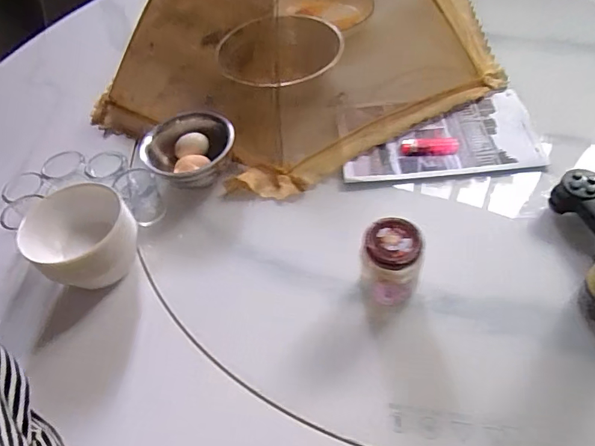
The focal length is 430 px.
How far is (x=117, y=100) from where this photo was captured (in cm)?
75.1

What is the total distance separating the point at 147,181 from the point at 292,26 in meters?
0.404

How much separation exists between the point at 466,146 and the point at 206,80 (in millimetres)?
410

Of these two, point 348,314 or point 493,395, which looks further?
point 348,314

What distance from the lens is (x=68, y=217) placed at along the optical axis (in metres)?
0.550

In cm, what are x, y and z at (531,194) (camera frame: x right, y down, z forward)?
(32.9, -4.0, 59.8)

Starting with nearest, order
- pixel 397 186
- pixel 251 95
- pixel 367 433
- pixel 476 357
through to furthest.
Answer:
pixel 367 433 < pixel 476 357 < pixel 397 186 < pixel 251 95

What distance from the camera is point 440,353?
458 mm

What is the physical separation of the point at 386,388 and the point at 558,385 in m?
0.175

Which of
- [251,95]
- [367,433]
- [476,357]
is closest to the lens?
[367,433]

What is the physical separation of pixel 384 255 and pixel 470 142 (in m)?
0.321

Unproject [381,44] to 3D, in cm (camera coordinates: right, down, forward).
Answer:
(16.5, -35.2, 84.8)

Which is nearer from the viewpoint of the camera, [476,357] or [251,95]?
[476,357]

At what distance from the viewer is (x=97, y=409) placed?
45.3cm

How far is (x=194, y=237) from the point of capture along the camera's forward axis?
600mm

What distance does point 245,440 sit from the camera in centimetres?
41.9

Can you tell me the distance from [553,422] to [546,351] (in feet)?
0.236

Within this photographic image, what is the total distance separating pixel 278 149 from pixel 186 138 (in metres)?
0.139

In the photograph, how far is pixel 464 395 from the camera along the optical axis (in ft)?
1.410

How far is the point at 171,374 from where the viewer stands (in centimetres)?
47.0

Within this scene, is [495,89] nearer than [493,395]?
No

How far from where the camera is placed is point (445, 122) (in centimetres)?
67.5

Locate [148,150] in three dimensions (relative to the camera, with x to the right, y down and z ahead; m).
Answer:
(-0.203, -0.099, 0.598)
